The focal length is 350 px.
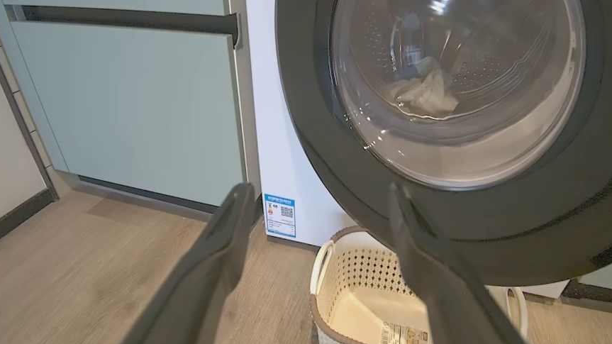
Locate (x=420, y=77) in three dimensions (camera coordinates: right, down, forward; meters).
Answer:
(0.169, -0.138, 0.492)

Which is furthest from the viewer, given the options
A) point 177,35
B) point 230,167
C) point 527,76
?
point 230,167

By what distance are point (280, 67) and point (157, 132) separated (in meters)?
0.36

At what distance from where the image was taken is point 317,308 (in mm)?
500

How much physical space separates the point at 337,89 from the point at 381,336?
0.43 m

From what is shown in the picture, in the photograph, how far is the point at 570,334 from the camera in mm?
604

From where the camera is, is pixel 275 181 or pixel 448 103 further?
pixel 275 181

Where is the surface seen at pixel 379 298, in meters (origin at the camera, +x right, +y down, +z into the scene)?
(0.142, 0.243, 0.677)

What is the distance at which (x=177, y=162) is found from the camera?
767 millimetres

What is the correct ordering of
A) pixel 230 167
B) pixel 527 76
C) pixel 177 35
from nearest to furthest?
pixel 527 76 → pixel 177 35 → pixel 230 167

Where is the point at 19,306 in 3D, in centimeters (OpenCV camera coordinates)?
(-58.7, 27.7, 73.7)

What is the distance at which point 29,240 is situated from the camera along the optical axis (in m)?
0.90

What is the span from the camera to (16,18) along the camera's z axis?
2.353ft

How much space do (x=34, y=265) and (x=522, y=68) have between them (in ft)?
3.47

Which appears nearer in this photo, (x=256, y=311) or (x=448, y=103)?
(x=448, y=103)

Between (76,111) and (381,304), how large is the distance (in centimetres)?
78.4

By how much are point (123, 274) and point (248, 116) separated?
463 mm

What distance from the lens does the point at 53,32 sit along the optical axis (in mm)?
689

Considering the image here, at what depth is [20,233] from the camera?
92.4 cm

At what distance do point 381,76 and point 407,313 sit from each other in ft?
1.43

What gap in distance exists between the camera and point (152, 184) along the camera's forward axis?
33.55 inches

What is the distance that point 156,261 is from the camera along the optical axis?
0.81 metres

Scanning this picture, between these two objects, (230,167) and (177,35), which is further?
(230,167)
